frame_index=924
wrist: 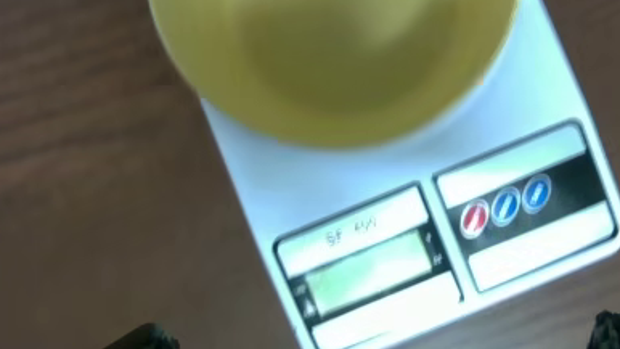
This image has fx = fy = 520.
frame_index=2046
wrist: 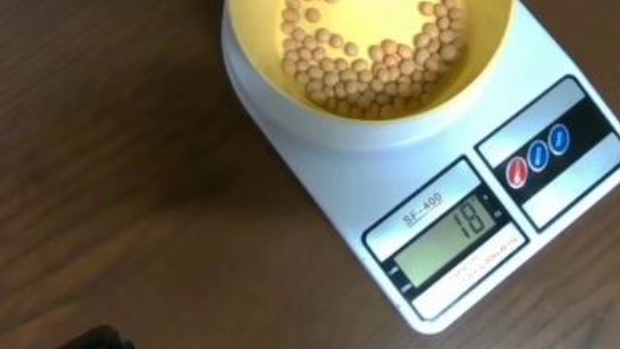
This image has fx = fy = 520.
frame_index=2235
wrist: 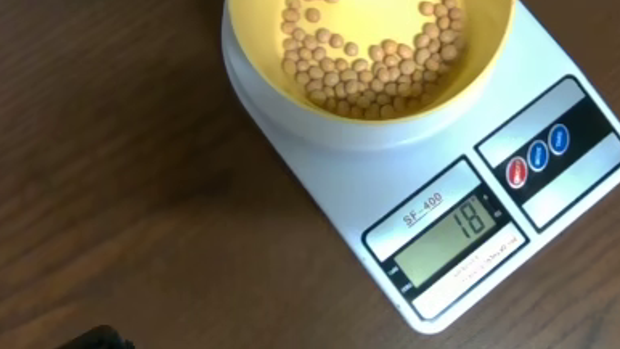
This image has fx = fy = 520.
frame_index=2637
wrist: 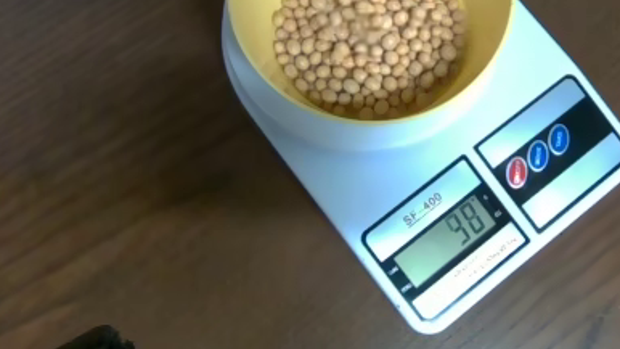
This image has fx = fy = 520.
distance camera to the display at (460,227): 0.255 metres
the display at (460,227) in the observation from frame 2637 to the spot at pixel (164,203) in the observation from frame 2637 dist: 0.157 metres
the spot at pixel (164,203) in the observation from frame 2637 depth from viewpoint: 0.294 metres
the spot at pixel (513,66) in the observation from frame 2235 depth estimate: 0.263 metres
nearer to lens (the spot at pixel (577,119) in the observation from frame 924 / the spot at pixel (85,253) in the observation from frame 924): the spot at pixel (577,119) in the observation from frame 924
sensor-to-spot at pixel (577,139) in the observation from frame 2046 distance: 0.256 metres
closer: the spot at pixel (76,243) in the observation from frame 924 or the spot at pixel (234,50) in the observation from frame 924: the spot at pixel (234,50) in the observation from frame 924
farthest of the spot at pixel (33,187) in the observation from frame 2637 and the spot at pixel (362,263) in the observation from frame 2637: the spot at pixel (33,187) in the observation from frame 2637
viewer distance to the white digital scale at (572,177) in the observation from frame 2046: 0.255 metres
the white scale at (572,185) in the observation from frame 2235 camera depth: 0.254 metres
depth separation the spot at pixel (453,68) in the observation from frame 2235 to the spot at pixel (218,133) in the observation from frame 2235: 0.057 metres
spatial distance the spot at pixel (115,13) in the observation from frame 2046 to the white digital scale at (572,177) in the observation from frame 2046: 0.273 metres
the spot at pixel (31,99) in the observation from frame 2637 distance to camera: 0.315 metres
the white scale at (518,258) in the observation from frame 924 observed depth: 0.215 metres
